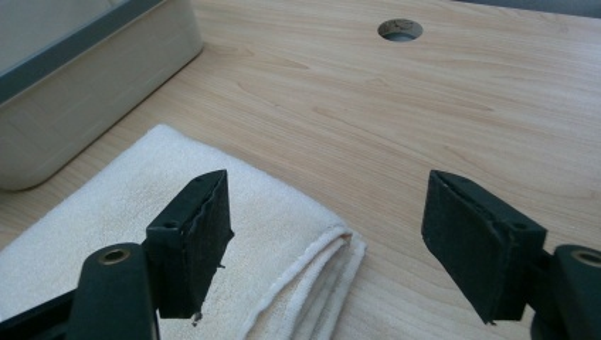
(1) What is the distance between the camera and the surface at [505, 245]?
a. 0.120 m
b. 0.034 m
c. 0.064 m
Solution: c
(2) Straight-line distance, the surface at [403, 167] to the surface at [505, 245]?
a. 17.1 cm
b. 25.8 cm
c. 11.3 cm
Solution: a
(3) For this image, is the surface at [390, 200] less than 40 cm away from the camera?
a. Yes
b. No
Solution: a
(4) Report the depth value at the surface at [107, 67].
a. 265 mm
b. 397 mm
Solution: a
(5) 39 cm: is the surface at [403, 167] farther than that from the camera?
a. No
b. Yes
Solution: a
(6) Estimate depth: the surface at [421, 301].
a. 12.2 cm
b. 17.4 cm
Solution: b
